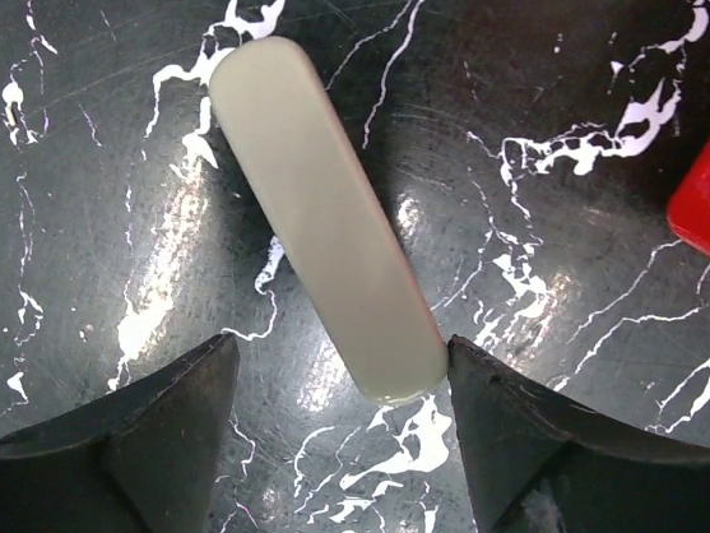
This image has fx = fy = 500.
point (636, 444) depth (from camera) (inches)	2.7
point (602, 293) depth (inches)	7.8
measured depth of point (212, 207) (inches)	6.7
